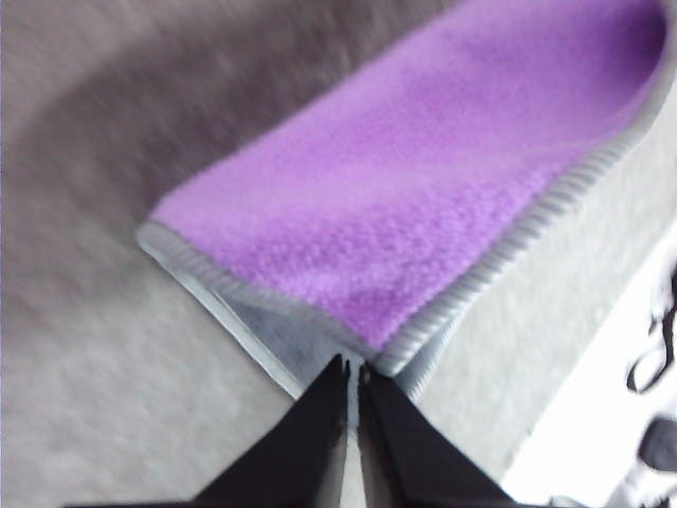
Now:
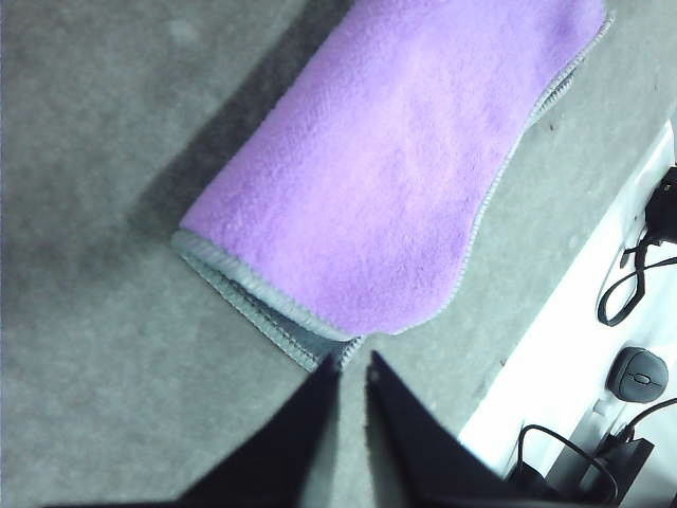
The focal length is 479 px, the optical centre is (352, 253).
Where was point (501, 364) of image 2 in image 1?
[529, 433]
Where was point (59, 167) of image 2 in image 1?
[134, 265]
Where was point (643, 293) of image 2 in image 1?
[673, 362]
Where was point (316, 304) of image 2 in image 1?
hidden
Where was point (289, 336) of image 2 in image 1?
hidden
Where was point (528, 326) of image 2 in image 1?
[556, 398]
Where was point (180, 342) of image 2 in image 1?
[224, 419]
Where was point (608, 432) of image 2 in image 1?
[642, 503]
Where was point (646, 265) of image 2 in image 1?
[674, 331]
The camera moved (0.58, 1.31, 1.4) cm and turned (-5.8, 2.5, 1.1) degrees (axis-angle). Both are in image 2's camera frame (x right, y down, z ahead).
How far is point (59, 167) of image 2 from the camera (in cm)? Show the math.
Same point in image 1: (134, 265)
Lens distortion: small
Without the rotation = (134, 265) rotated by (5.8, -2.5, -1.1) degrees = (108, 221)
Shift in y = 221 - 167 = 54 px
Pixels from centre = 221 - 253 = -32 px
Depth = (focal length * move down - pixels from centre * move ahead) / shift = (479 * 1.31 - (-32) * 1.4) / 54 = (627.49 - (-44.8)) / 54 = 672.29 / 54 = 12.4 cm
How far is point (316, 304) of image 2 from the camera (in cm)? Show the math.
Same point in image 1: hidden, so can't triangulate
Estimated depth ≈ 17.3 cm
